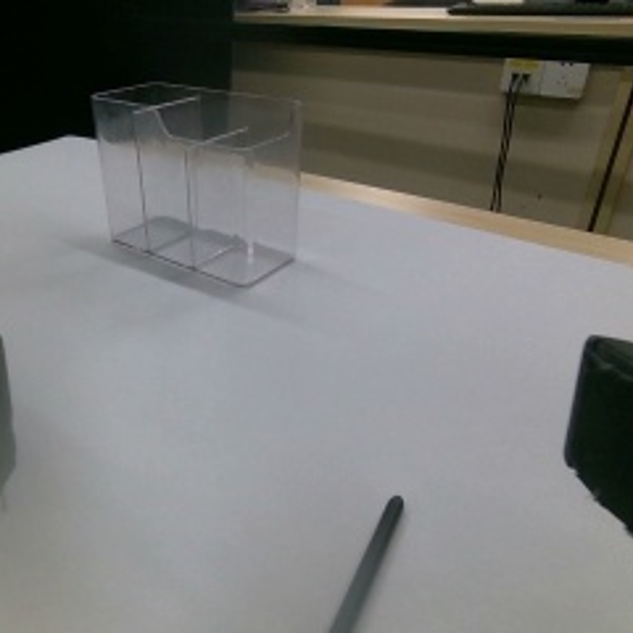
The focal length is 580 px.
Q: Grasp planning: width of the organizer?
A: 131 millimeters
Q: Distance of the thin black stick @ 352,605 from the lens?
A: 171 millimeters
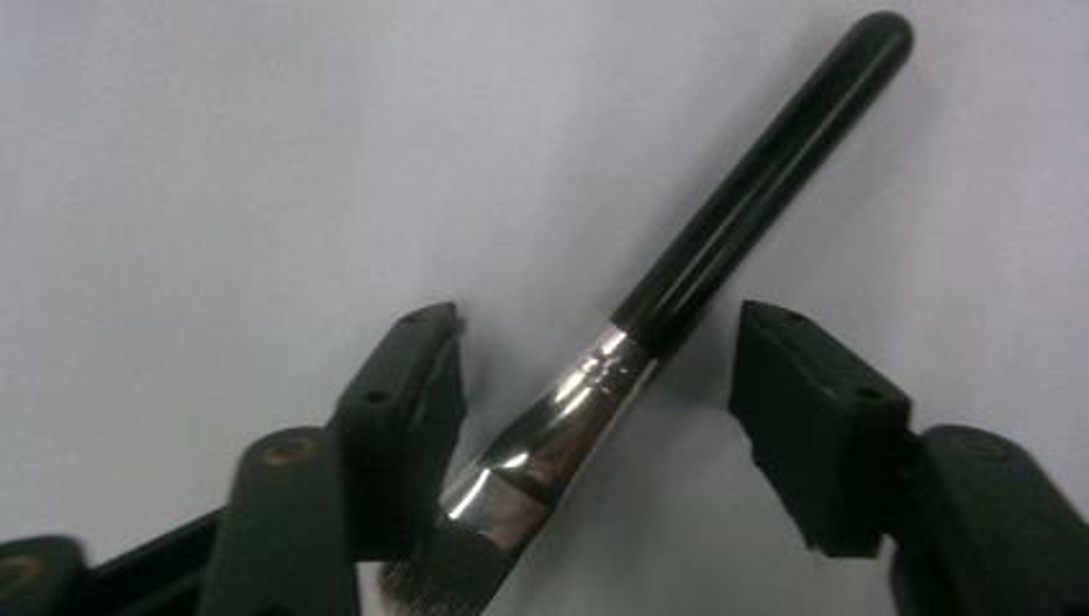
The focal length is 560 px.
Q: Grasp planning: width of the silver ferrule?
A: 14 millimeters
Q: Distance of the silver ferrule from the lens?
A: 94 millimeters
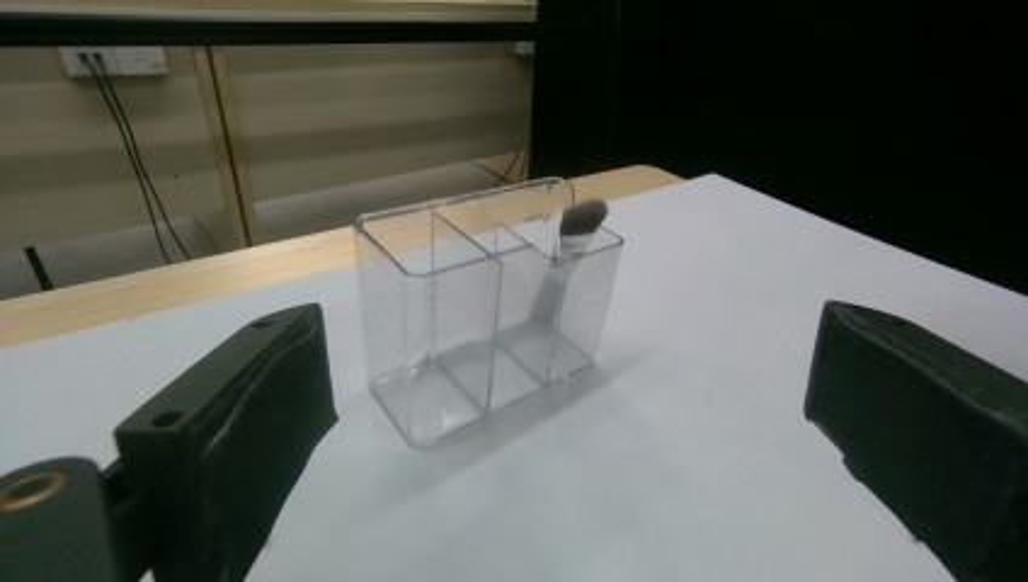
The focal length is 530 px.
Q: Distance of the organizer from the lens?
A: 234 millimeters
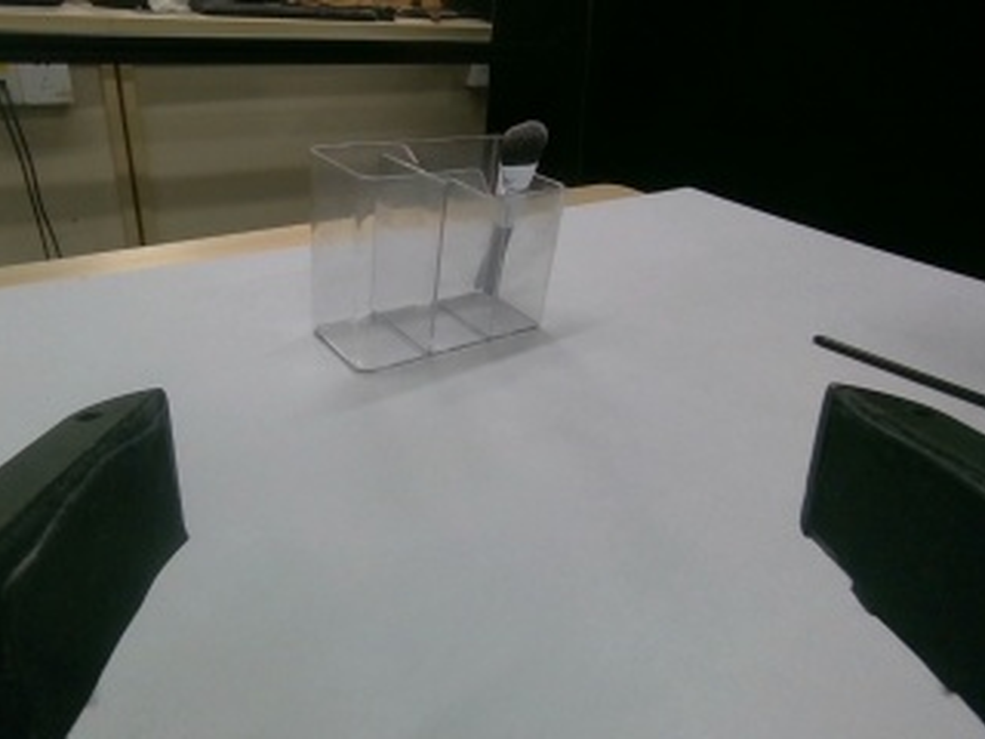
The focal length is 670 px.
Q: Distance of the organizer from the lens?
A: 323 millimeters
